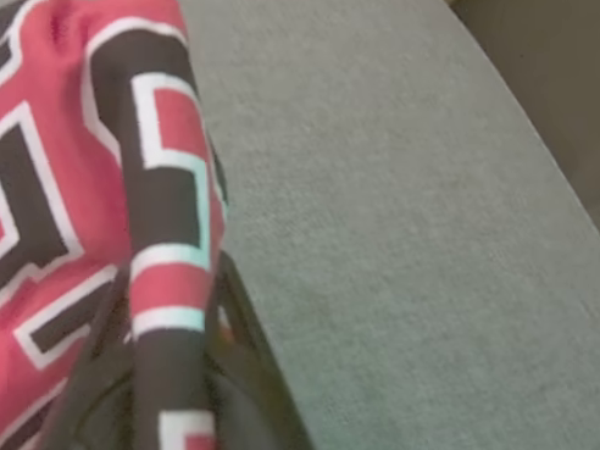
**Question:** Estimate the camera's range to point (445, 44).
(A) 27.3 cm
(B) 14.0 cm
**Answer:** A

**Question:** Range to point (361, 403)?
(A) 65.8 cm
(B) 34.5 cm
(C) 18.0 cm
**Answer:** C

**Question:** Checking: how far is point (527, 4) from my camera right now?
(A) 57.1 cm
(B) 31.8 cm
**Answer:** A

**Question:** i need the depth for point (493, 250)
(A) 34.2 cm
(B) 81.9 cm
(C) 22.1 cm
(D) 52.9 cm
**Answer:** C

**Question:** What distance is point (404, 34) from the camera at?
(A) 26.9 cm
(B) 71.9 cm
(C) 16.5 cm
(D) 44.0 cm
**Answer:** A

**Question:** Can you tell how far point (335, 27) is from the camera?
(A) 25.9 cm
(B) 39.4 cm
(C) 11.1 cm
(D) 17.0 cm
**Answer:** A

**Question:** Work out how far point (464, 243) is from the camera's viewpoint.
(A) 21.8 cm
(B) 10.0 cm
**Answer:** A

